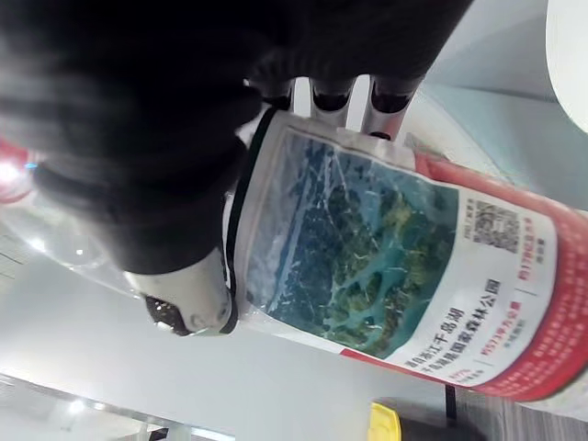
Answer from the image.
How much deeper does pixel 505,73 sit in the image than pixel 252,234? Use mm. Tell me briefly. 621 mm farther.
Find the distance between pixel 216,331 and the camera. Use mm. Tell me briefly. 92 mm.
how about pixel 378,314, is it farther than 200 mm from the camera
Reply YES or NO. NO
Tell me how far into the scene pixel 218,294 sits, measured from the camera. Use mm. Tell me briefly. 84 mm or so.
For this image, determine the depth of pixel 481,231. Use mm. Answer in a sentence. The depth is 86 mm.
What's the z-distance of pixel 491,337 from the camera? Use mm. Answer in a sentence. Pixel 491,337 sits about 86 mm away.
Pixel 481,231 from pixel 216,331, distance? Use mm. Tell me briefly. Close to 90 mm.
